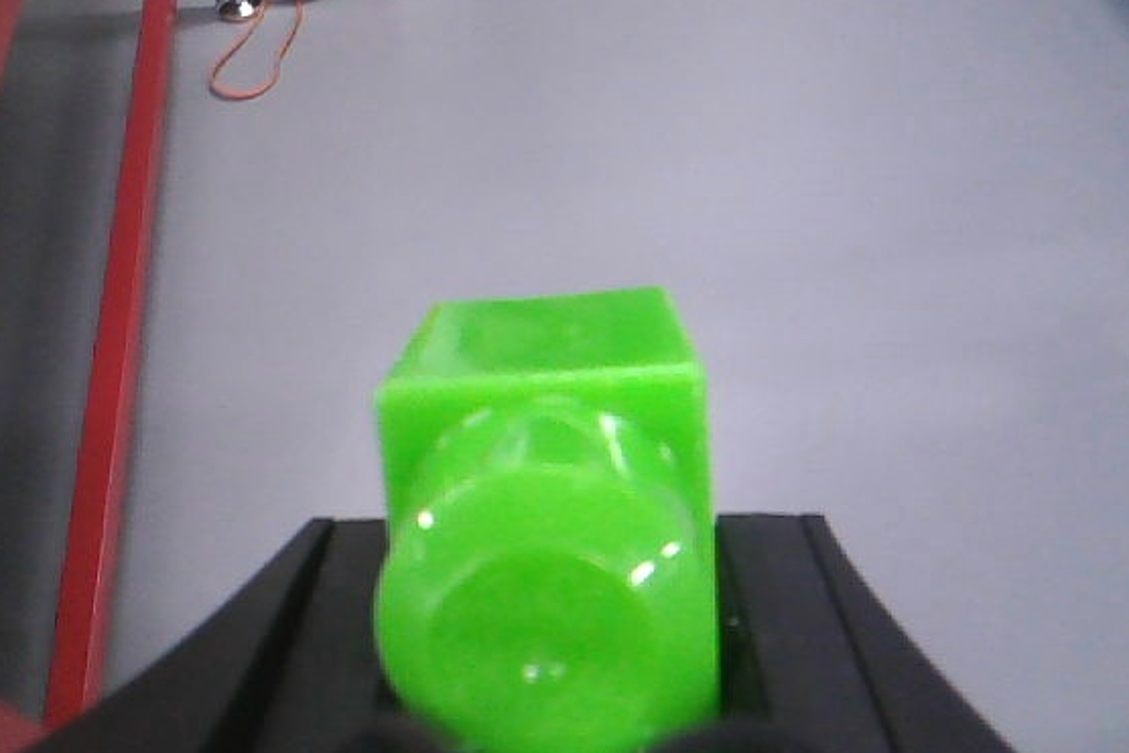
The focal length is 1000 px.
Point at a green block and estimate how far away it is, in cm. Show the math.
Position in the image: (547, 601)
Edges: (384, 566), (713, 556)
Apparent size = √((713 - 384)² + (566 - 556)²) = 329 px
Actual size ≈ 3.2 cm
Distance = focal length × actual size / apparent size = 1000 × 3.2 / 329 = 9.7 cm
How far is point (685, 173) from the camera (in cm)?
158.5
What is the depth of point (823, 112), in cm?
167.5
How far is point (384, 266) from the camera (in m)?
1.460
